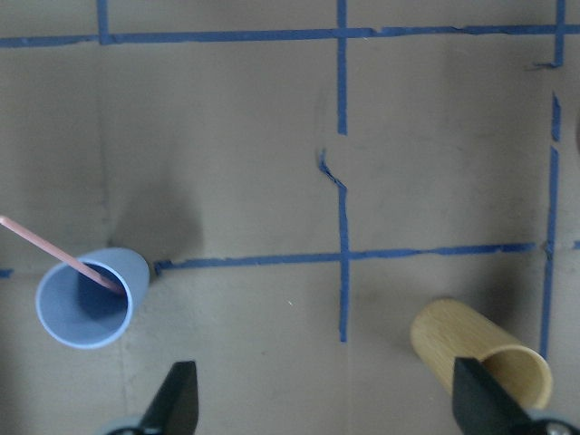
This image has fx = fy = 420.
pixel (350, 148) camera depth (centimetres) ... 45
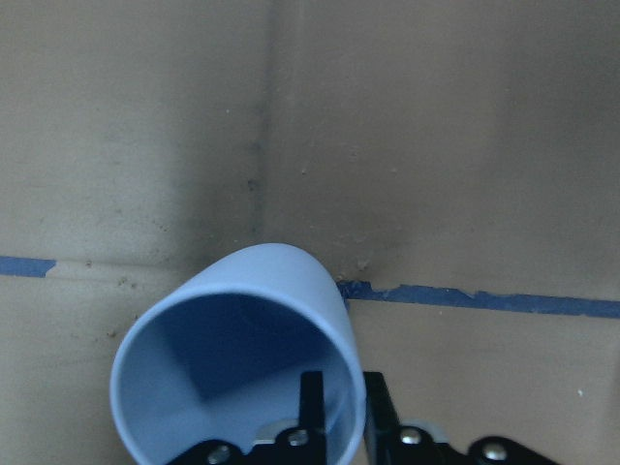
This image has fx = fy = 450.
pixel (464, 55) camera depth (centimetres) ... 22
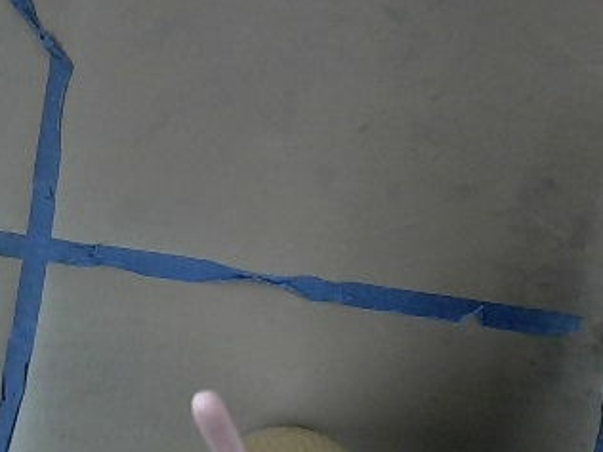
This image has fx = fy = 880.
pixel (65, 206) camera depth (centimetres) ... 35
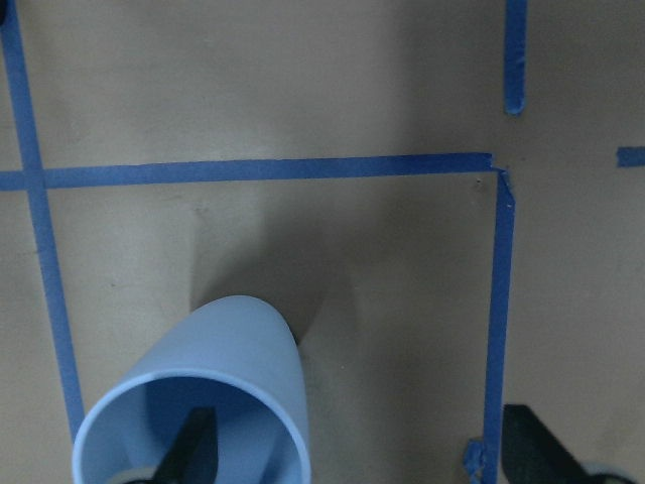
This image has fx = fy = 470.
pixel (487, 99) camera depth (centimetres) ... 23
